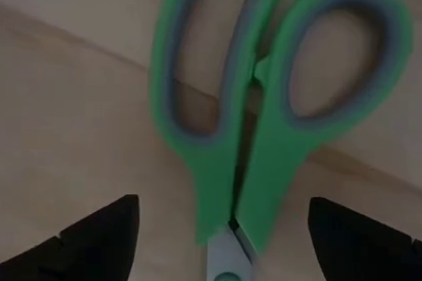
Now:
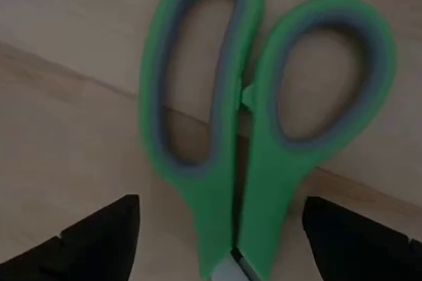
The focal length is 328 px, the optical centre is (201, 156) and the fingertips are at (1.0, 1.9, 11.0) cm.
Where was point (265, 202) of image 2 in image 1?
[267, 177]
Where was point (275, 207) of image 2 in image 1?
[276, 183]
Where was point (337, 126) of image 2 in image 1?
[345, 106]
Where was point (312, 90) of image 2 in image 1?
[323, 69]
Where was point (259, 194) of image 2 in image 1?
[262, 169]
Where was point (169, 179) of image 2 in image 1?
[174, 147]
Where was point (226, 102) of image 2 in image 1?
[239, 77]
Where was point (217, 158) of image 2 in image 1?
[223, 132]
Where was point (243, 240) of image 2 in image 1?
[241, 211]
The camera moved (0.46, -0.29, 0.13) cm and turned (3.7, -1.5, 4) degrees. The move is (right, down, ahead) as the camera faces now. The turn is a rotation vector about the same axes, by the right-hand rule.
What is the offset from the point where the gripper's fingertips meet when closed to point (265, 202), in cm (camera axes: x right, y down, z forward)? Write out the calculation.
Same point in image 1: (267, 177)
Lens distortion: small
Without the rotation = (267, 177) rotated by (-3.7, 1.5, -4) degrees = (278, 194)
Parallax in x = 278 − 265 = 13 px
Pixels from centre = 278 − 201 = 77 px
Depth = (focal length × move right − pixels from centre × move ahead) ÷ parallax = (328 × 0.46 − 77 × 0.13) ÷ 13 = (150.88 − 10.01) ÷ 13 = 140.87 ÷ 13 = 10.8 cm
Right of the camera = (x − centre x) × depth ÷ focal length = (265 − 201) × 10.8 ÷ 328 = 2.1 cm
Down from the camera = (y − centre y) × depth ÷ focal length = (202 − 156) × 10.8 ÷ 328 = 1.5 cm
Offset = (right, down, depth) − fingertips = (2.1, 1.5, 10.8) − (1.0, 1.9, 11.0) = (1.1, -0.4, -0.2) cm
Between the fingers? yes
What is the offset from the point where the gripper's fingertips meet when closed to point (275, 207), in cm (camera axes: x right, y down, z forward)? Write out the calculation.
Same point in image 1: (276, 183)
Lens distortion: small
Without the rotation = (276, 183) rotated by (-3.7, 1.5, -4) degrees = (288, 199)
Parallax in x = 288 − 275 = 13 px
Pixels from centre = 288 − 201 = 87 px
Depth = (focal length × move right − pixels from centre × move ahead) ÷ parallax = (328 × 0.46 − 87 × 0.13) ÷ 13 = (150.88 − 11.31) ÷ 13 = 139.57 ÷ 13 = 10.7 cm
Right of the camera = (x − centre x) × depth ÷ focal length = (275 − 201) × 10.7 ÷ 328 = 2.4 cm
Down from the camera = (y − centre y) × depth ÷ focal length = (207 − 156) × 10.7 ÷ 328 = 1.7 cm
Offset = (right, down, depth) − fingertips = (2.4, 1.7, 10.7) − (1.0, 1.9, 11.0) = (1.4, -0.2, -0.3) cm
Between the fingers? yes
